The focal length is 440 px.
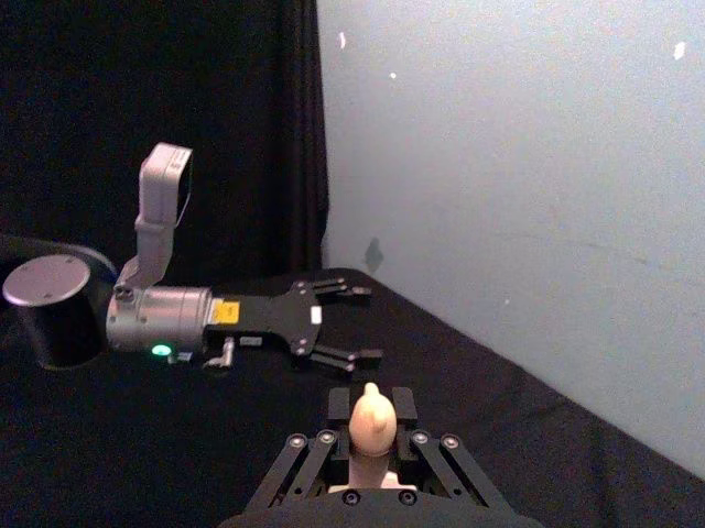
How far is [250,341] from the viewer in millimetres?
365

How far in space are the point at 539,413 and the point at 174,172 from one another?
42.5cm

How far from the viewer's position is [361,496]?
0.316 ft

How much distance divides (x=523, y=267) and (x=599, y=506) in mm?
266

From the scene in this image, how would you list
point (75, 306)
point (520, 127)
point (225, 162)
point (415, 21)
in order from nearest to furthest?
point (75, 306) → point (520, 127) → point (415, 21) → point (225, 162)

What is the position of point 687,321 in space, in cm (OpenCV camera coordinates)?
(30.0, 5.1, 38.2)

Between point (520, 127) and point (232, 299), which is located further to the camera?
point (520, 127)

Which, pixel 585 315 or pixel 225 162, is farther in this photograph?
pixel 225 162

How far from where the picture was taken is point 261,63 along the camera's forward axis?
0.898 meters

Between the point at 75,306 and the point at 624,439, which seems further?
the point at 624,439

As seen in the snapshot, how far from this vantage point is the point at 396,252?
0.780 m

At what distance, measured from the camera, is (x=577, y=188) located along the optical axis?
1.493ft

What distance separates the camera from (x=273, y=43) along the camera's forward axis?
2.947 feet

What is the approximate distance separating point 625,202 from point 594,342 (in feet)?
0.499

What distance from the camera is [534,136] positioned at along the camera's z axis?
49.2 centimetres

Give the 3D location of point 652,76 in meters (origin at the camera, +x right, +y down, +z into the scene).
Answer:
(0.266, -0.166, 0.378)

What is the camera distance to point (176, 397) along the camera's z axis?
0.487m

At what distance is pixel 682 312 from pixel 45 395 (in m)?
0.652

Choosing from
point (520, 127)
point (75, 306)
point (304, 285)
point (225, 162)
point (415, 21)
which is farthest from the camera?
point (225, 162)

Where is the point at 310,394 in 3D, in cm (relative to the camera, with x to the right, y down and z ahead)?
(-4.6, 15.0, 50.1)

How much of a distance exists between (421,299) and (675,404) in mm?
385

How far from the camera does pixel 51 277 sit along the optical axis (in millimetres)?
332

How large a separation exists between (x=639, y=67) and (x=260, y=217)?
763mm
